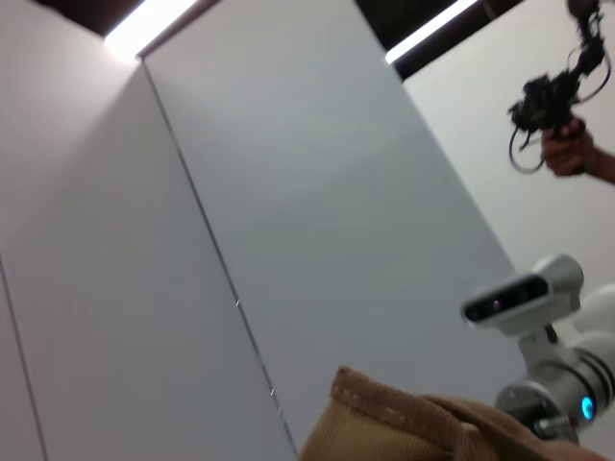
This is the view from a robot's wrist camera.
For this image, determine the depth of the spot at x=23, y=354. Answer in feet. Its depth is about 1.9 ft.
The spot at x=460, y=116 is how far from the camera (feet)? The spot at x=460, y=116 sits about 8.4 ft away.
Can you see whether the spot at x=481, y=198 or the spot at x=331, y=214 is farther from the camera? Probably the spot at x=481, y=198.
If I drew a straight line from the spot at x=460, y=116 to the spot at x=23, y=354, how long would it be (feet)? About 7.5 ft.
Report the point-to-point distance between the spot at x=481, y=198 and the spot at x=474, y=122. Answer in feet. About 1.1 ft, straight-line.
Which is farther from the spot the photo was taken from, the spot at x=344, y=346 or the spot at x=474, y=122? Farther: the spot at x=474, y=122
